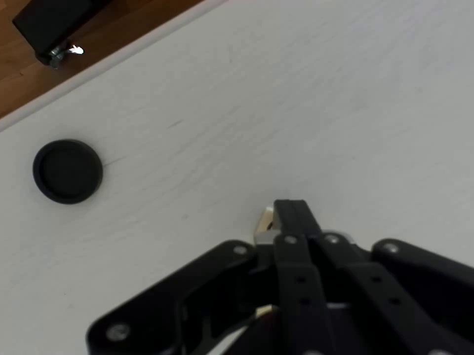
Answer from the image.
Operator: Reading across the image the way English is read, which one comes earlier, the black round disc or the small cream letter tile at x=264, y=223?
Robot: The black round disc
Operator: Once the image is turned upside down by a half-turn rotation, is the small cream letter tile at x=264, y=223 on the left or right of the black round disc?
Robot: Left
